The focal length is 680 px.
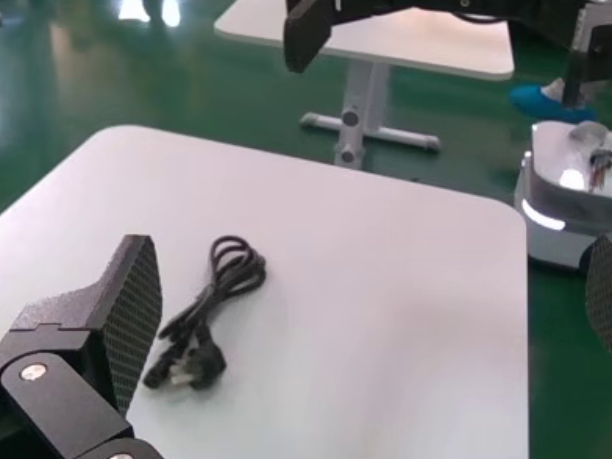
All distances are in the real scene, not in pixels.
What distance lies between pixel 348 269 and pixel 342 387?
14.0 cm

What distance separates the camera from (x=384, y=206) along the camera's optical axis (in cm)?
73.4

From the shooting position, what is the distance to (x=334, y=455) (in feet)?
1.66

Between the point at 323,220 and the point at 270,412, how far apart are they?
24.1 cm

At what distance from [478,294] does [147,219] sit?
339 millimetres

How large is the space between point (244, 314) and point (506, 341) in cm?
23.3

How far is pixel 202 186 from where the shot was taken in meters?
0.75

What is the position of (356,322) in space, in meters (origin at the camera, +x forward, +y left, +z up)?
(0.607, -0.046, -0.082)

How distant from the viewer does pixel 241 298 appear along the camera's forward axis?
0.62m

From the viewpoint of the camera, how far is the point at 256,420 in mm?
527

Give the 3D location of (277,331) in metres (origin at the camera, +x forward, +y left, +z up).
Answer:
(0.595, 0.025, -0.089)

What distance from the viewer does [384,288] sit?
0.64 metres

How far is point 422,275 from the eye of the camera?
2.157 ft

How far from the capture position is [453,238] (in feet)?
2.30

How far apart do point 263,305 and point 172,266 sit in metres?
0.10

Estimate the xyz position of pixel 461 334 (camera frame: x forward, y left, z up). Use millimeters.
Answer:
(601, -138, -93)

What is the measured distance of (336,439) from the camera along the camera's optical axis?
0.52 meters
